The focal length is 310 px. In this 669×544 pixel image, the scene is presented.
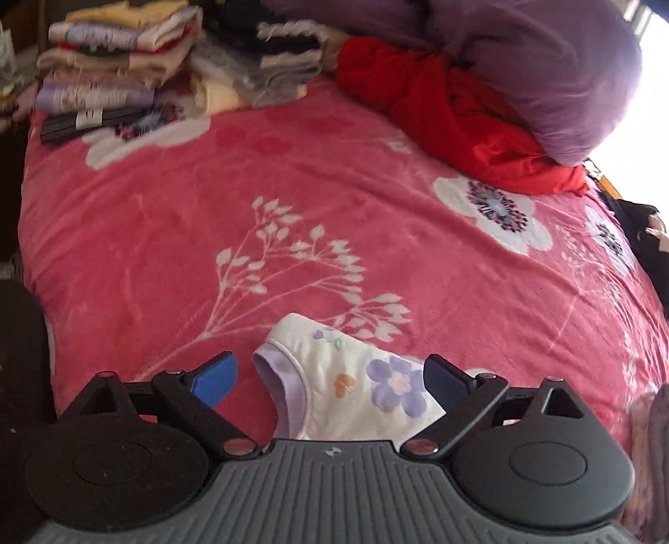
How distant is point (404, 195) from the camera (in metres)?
0.380

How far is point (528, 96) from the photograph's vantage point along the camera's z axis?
33.9cm

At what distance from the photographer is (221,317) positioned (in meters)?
0.266

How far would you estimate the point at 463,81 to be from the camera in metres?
0.417

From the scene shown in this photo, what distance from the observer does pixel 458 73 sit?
0.418 meters

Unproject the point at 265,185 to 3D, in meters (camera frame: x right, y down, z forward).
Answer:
(-0.077, -0.115, 0.349)

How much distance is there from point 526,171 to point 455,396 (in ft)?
1.691

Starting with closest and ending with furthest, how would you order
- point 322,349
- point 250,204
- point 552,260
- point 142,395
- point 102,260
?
point 142,395 → point 322,349 → point 102,260 → point 250,204 → point 552,260

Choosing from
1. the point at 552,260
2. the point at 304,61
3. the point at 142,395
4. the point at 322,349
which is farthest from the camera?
the point at 552,260

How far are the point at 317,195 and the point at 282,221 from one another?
0.194ft

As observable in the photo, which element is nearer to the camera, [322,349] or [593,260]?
[322,349]

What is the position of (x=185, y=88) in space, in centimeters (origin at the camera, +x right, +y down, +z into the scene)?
(-25.7, -34.3, 42.6)

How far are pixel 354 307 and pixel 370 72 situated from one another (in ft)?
1.371

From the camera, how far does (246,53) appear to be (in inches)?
13.70

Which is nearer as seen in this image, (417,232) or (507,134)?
(417,232)

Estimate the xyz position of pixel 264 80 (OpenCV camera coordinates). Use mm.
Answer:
(-95, -286, 368)

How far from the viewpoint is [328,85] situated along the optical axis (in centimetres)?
50.0

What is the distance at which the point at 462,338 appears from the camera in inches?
11.99

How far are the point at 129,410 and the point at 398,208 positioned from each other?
1.187 ft

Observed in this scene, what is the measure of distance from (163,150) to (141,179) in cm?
5.7

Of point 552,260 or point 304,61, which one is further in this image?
point 552,260

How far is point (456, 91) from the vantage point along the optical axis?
1.393 ft

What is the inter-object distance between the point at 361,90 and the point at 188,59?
32.0 centimetres
